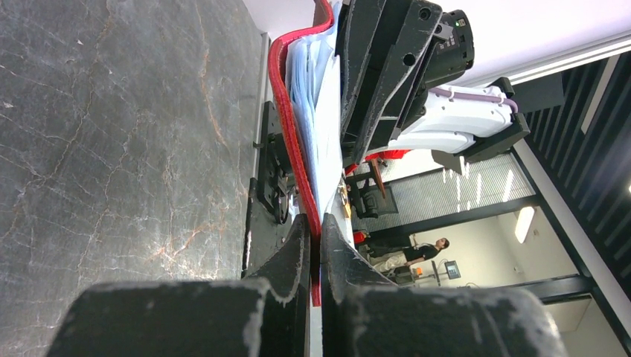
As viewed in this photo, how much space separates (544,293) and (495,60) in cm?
405.3

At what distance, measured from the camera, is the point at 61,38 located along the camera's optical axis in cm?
19.4

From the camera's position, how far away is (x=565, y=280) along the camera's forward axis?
372.4 centimetres

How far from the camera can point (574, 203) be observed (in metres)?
3.891

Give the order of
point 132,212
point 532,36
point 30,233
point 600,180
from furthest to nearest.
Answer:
point 600,180
point 532,36
point 132,212
point 30,233

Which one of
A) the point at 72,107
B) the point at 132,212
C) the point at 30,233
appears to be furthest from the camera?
the point at 132,212

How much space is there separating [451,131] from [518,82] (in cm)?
47.3

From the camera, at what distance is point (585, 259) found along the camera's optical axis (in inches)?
143.60

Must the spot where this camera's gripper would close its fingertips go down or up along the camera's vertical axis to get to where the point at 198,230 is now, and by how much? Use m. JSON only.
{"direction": "down", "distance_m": 0.025}

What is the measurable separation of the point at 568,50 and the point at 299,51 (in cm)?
87.6

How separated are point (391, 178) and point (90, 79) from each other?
4701mm

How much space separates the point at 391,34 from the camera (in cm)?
21.4

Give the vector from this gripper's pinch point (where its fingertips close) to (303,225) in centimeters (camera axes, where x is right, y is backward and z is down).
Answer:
(-0.5, 2.7, -0.1)

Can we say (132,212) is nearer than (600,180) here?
Yes

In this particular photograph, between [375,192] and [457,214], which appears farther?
[457,214]

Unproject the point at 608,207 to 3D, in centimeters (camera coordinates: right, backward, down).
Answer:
(306.0, -338.8, 29.4)

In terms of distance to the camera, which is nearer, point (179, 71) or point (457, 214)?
point (179, 71)

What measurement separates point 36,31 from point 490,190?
4.923m

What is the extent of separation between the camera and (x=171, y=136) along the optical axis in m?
0.273

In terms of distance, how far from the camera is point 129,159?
0.222 m

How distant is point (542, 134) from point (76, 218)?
511.1 cm

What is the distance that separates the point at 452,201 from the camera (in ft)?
14.666

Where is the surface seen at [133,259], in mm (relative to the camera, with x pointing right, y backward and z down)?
(-119, -203, 51)

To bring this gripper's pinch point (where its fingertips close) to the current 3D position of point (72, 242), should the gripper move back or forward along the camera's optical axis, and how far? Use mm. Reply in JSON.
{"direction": "forward", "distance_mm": 20}

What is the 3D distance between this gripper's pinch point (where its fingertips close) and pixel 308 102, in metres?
0.056

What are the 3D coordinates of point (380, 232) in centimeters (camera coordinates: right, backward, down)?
(82.3, -443.0, 72.8)

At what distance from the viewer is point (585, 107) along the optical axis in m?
3.372
